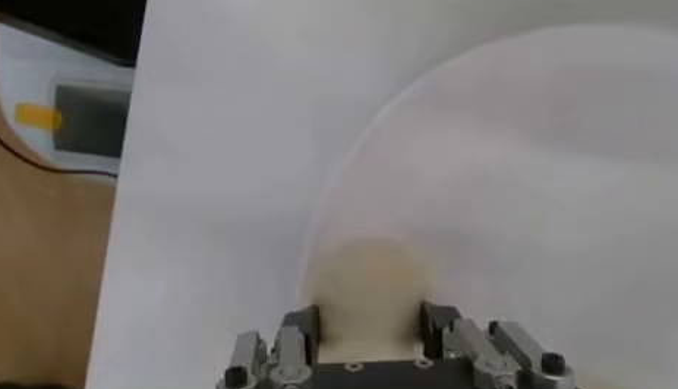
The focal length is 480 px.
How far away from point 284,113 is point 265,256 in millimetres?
91

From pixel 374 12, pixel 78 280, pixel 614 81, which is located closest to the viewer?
pixel 614 81

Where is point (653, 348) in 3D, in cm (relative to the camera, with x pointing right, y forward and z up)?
(17.6, 26.3, -8.6)

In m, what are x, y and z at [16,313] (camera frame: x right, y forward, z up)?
(-0.765, 1.141, -0.284)

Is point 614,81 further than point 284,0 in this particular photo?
No

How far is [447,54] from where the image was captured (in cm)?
29.6

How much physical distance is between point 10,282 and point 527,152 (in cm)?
126.9

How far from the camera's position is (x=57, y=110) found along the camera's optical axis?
87.5 cm

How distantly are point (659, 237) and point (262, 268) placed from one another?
0.232 meters

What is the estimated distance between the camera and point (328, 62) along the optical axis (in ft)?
0.999

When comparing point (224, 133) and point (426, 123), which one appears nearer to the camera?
point (426, 123)

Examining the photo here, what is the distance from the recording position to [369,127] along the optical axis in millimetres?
274

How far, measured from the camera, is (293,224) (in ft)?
0.985

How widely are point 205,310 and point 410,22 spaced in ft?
0.725

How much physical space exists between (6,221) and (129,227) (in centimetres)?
107.9

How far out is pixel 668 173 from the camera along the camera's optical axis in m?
0.268

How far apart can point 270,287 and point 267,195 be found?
57 mm

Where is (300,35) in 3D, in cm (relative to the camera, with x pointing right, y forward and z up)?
(-2.4, 30.8, 10.0)

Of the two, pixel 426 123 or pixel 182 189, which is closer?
pixel 426 123

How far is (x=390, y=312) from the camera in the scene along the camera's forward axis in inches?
10.58

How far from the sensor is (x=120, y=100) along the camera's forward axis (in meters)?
0.865

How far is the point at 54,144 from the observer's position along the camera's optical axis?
880mm

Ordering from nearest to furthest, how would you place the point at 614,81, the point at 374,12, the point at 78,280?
the point at 614,81, the point at 374,12, the point at 78,280
